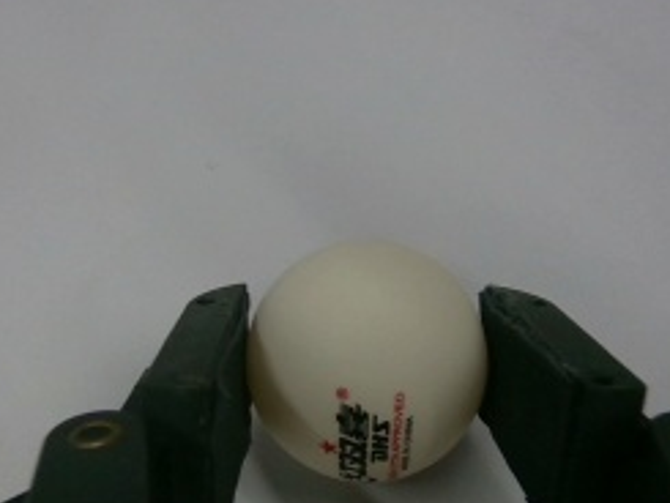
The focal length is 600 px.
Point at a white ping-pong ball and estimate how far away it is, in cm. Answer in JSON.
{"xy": [367, 362], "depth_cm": 7.8}
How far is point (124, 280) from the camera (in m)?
0.125
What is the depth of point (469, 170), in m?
0.139
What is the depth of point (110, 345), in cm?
11.8
